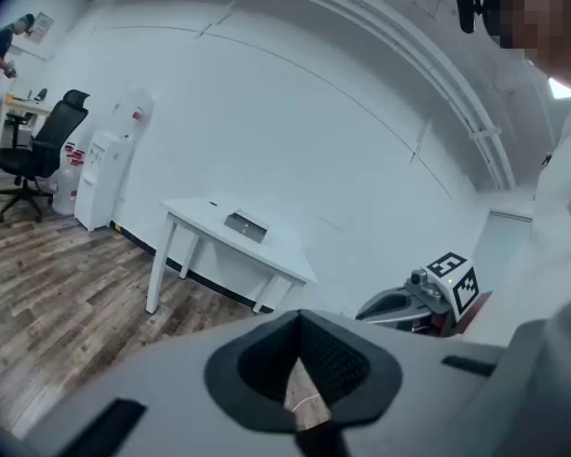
The distance of pixel (x=148, y=273) from the box seen at (x=243, y=225) is about 0.96 m.
Taking depth into account, pixel (x=235, y=246) and pixel (x=252, y=266) are 0.68 m apart.
In camera coordinates, the box seen at (x=243, y=225) has a depth of 0.86 m.
As for pixel (x=389, y=207) and pixel (x=235, y=246), the farther away is pixel (x=389, y=207).
Comparing how far pixel (x=299, y=136) and pixel (x=252, y=266) are from the camera, the nearer is pixel (x=299, y=136).
The depth of pixel (x=148, y=273) is 1.07 m.
Seen from the camera, pixel (x=343, y=201) lies at a depth of 1.28 m.
Taking depth into account, pixel (x=389, y=207) and pixel (x=299, y=136) are 1.00 m apart.
